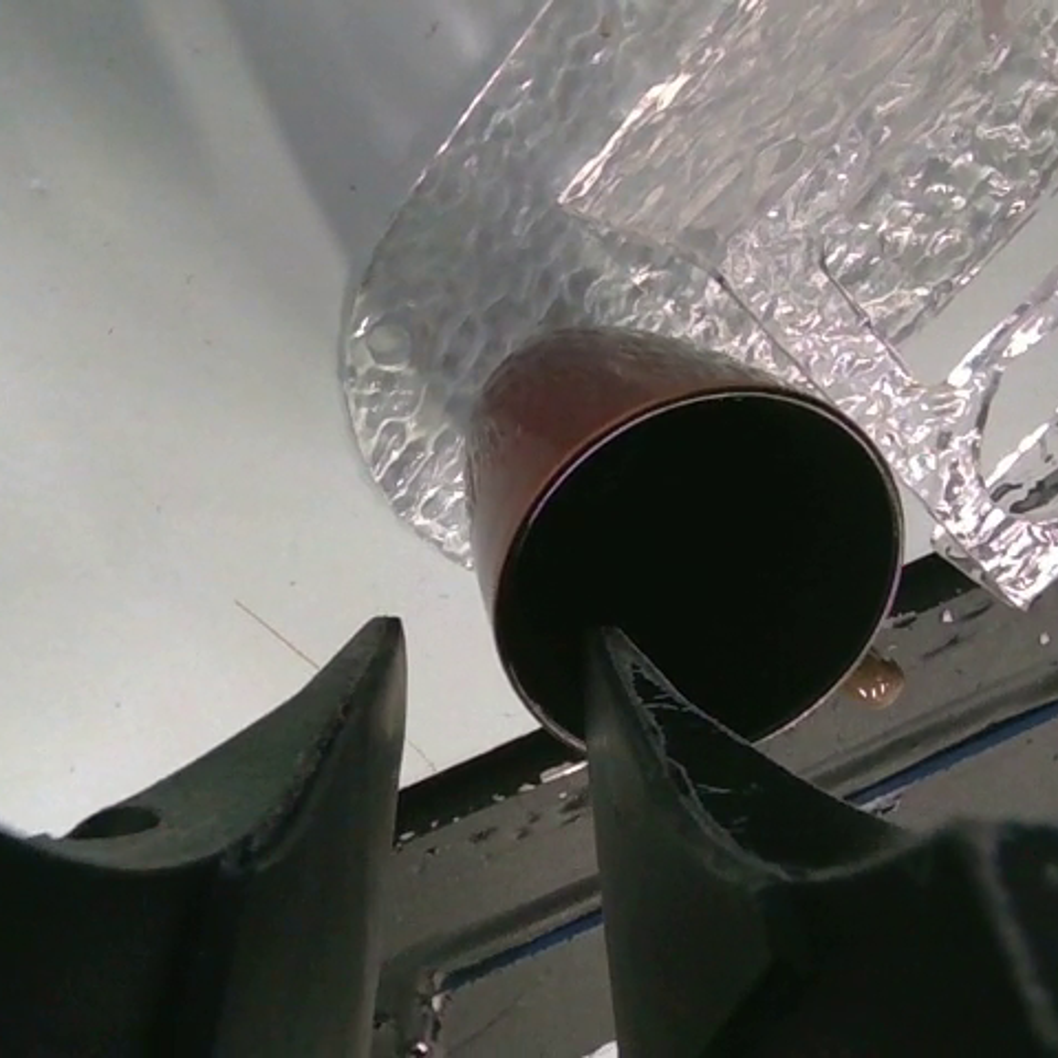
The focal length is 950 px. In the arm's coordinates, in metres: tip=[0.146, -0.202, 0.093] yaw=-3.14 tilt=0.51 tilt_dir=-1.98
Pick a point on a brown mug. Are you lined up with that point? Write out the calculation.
Brown mug: at (686, 519)
Where the gripper would land: (492, 651)
Offset right in the image ≈ 0.045 m
Offset up in the image ≈ 0.005 m
Image right, in the arm's axes = (cos(yaw), sin(yaw)) = (cos(-3.14), sin(-3.14)) = (-1.000, -0.002)
Image up, in the arm's axes = (-sin(yaw), cos(yaw)) = (0.002, -1.000)
Move = offset right × image right + offset up × image up = 0.045 × (-1.000, -0.002) + 0.005 × (0.002, -1.000) = (-0.045, -0.005) m
Goal = tip + move = (0.146, -0.202) + (-0.045, -0.005) = (0.101, -0.207) m
Distance to move = √((-0.045)² + (-0.005)²) = 0.045 m
Lined up (within 0.02 m)? 0.045 ≥ 0.02, so no
